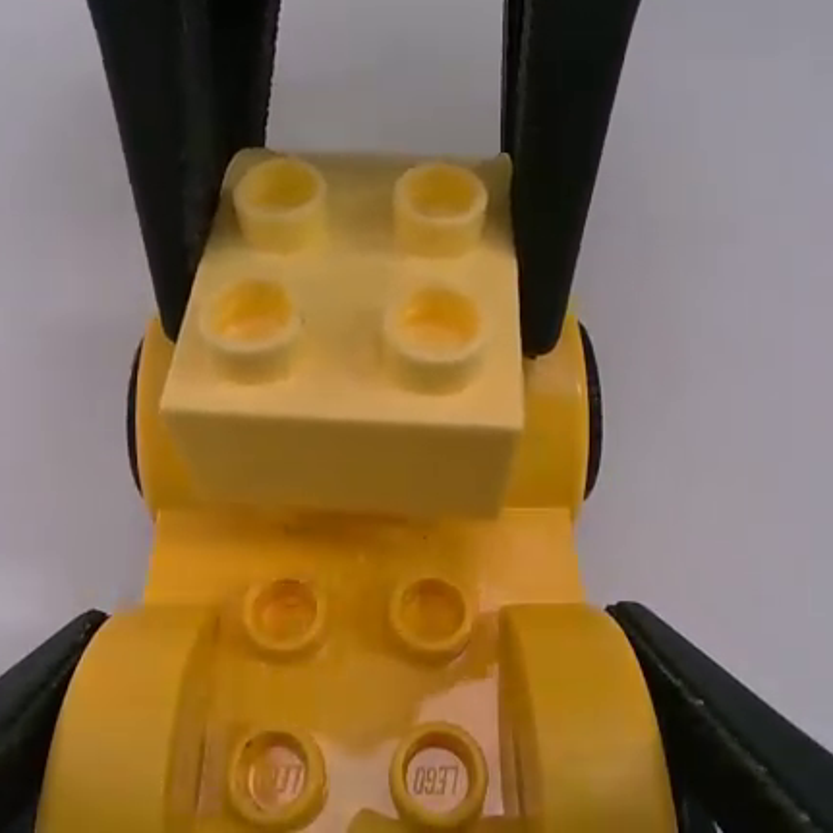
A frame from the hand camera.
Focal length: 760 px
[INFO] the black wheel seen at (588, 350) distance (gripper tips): 2 inches.
